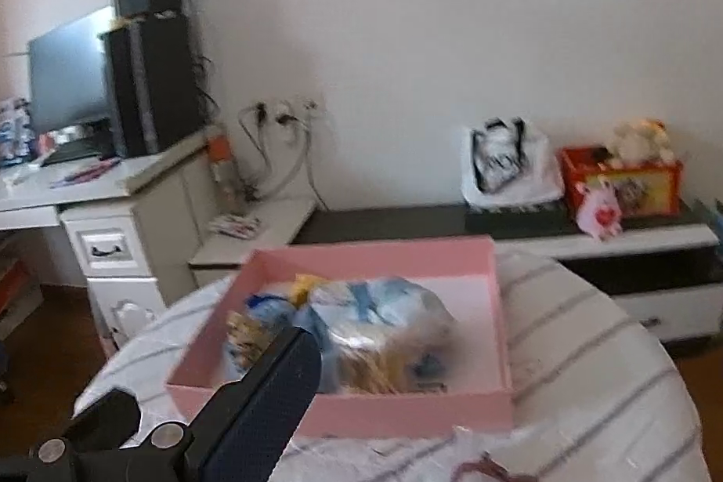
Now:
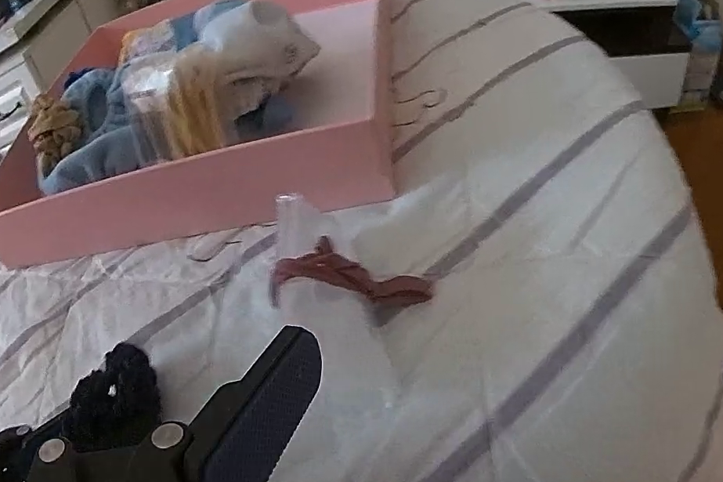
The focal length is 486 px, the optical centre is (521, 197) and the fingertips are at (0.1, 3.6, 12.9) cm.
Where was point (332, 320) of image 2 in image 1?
out of view
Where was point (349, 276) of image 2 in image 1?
[498, 472]
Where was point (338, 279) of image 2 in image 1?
[492, 473]
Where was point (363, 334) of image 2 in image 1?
out of view
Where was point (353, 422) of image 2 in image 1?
out of view
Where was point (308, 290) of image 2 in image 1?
[477, 478]
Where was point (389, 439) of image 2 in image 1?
out of view
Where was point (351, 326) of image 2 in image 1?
out of view
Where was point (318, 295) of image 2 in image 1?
[482, 481]
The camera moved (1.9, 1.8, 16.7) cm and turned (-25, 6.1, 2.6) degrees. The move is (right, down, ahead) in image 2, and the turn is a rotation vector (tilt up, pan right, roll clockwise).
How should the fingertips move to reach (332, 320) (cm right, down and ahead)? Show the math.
Same point in image 1: out of view, so can't triangulate
Depth ≈ 15.8 cm
Right of the camera ≈ -6.6 cm
Down from the camera ≈ 4.3 cm
Offset = (right, down, depth) - fingertips = (-6.6, 4.3, 15.8) - (0.1, 3.6, 12.9) = (-6.7, 0.7, 2.9) cm
Between the fingers? no
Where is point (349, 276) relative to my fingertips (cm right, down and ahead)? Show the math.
Same point in image 1: (498, 472)
Lens distortion: too large to triangulate
Depth ≈ 17.0 cm
Right of the camera ≈ -6.3 cm
Down from the camera ≈ 2.9 cm
Offset = (right, down, depth) - fingertips = (-6.3, 2.9, 17.0) - (0.1, 3.6, 12.9) = (-6.4, -0.7, 4.1) cm
Between the fingers? no
